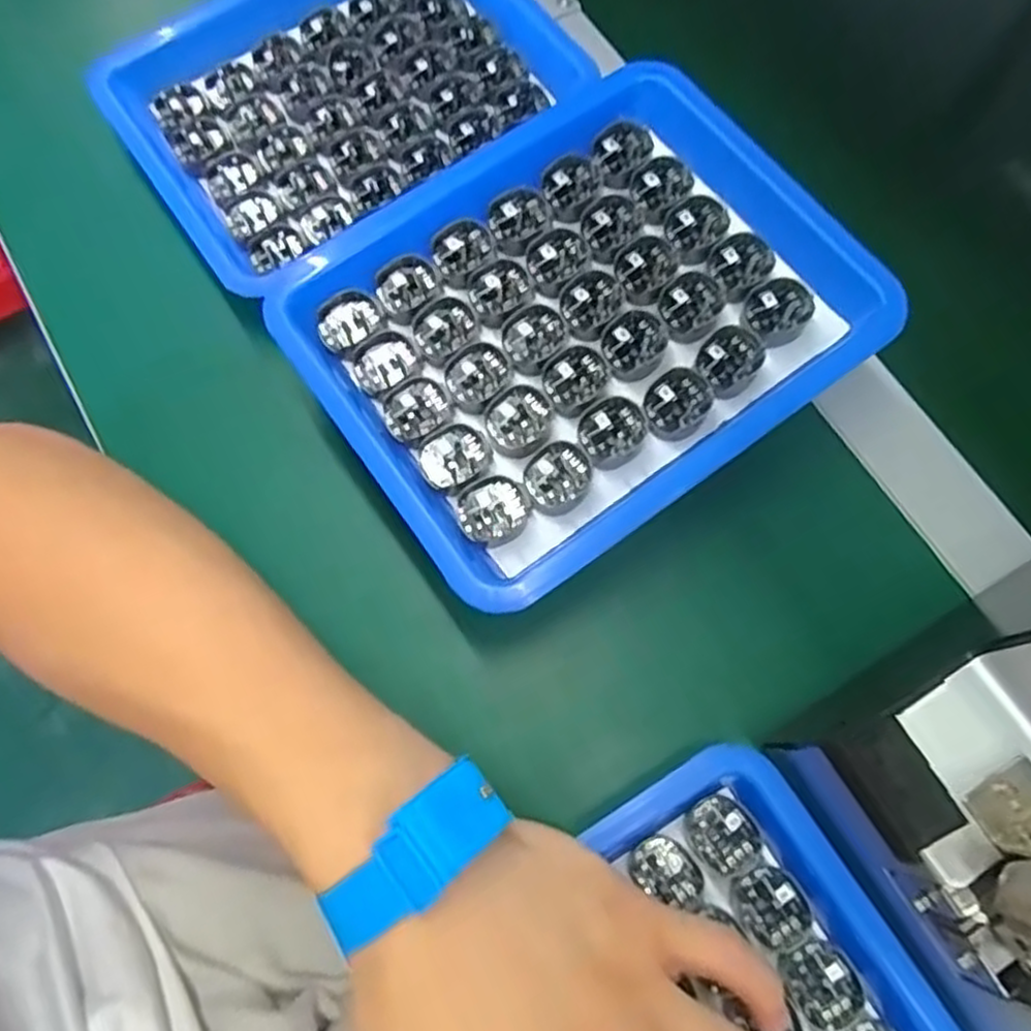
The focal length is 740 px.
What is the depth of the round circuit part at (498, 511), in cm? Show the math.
Edges: (455, 510), (532, 510)
Real span ≈ 3.0 cm
Apparent span = 532 − 455 = 77 px
Depth = focal length × real span ÷ apparent span = 740 × 3.0 ÷ 77 = 28.8 cm
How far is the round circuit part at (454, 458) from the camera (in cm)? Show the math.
Edges: (423, 476), (486, 439)
Real span ≈ 2.9 cm
Apparent span = √((486 − 423)² + (476 − 439)²) = 73 px
Depth = focal length × real span ÷ apparent span = 740 × 2.9 ÷ 73 = 29.4 cm
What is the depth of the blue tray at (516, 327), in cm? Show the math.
Edges: (372, 479), (794, 179)
Real span ≈ 21.6 cm
Apparent span = √((794 − 372)² + (479 − 179)²) = 518 px
Depth = focal length × real span ÷ apparent span = 740 × 21.6 ÷ 518 = 30.9 cm
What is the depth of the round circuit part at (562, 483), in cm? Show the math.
Edges: (531, 500), (586, 455)
Real span ≈ 2.8 cm
Apparent span = √((586 − 531)² + (500 − 455)²) = 71 px
Depth = focal length × real span ÷ apparent span = 740 × 2.8 ÷ 71 = 29.2 cm
